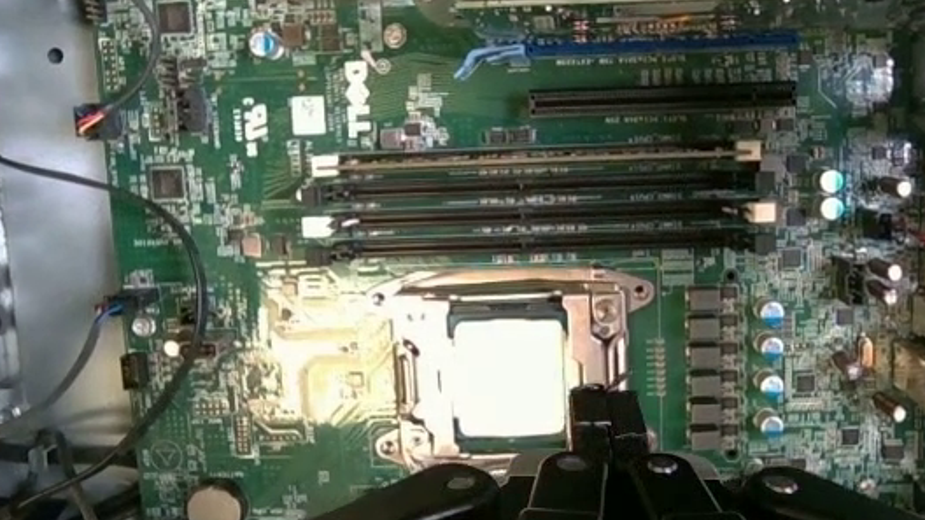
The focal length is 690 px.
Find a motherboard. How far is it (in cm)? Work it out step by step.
Location: (514, 119)
Opposite edges: (113, 181), (896, 107)
Span in the image = sqrt((896 - 113)^2 + (181 - 107)^2) = 786 px
Physical span: about 28.1 cm
Distance = focal length * physical span / span in the image = 690 * 28.1 / 786 = 24.7 cm
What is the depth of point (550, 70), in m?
0.24
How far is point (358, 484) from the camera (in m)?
0.26
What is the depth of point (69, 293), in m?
0.27
